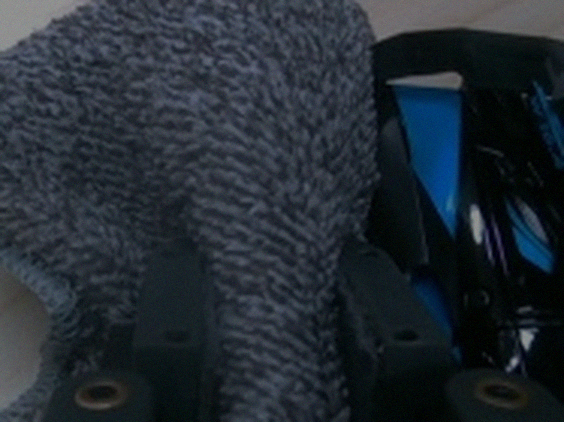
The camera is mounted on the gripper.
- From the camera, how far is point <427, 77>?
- Roughly 134 mm.
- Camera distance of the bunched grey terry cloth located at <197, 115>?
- Roughly 86 mm.
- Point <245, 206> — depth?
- Roughly 83 mm.
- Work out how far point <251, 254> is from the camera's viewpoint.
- Roughly 82 mm.
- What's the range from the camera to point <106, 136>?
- Roughly 91 mm.
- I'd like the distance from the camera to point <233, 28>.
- Roughly 92 mm.
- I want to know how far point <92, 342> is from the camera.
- Roughly 90 mm.
